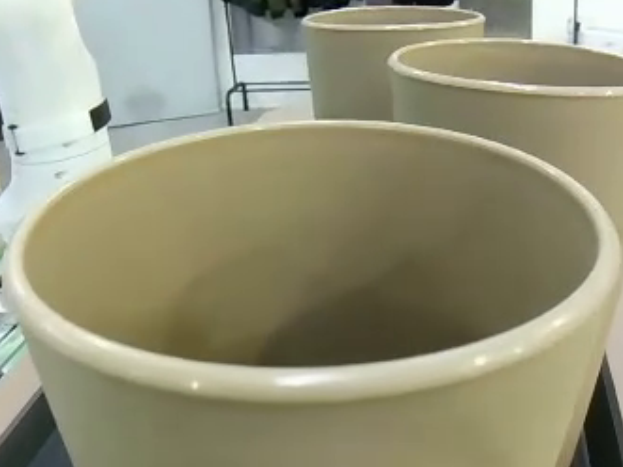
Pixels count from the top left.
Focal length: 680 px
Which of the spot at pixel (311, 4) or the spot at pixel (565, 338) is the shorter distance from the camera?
The spot at pixel (565, 338).

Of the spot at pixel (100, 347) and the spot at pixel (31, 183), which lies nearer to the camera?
The spot at pixel (100, 347).

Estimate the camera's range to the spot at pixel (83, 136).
66.6 centimetres.

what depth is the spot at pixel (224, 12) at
399.2 centimetres.

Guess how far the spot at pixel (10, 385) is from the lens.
32.6 centimetres.

